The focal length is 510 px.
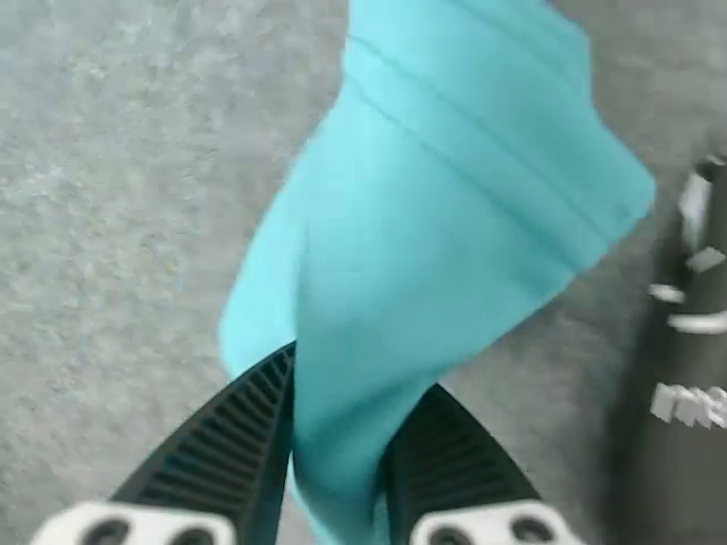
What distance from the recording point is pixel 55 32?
225 mm

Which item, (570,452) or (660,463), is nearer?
(660,463)

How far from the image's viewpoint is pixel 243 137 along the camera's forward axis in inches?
8.74

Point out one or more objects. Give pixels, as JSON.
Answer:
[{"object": "teal shirt", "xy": [454, 227]}]

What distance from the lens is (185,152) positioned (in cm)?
22.5

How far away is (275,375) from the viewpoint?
0.117 meters

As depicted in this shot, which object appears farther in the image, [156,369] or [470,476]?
[156,369]

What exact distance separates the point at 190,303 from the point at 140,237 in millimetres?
37

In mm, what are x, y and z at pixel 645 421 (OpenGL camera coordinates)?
(107, -59, -202)

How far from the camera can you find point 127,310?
23.6 cm

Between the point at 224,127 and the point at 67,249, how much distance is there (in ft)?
0.304

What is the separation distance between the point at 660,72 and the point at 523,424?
0.507ft

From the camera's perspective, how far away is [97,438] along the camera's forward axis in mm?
245

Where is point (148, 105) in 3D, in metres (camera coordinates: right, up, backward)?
(-0.099, 0.073, -0.224)

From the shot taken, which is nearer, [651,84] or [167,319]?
[651,84]

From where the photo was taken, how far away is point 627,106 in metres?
0.205

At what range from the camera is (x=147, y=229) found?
23.1 centimetres

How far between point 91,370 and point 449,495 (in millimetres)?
215
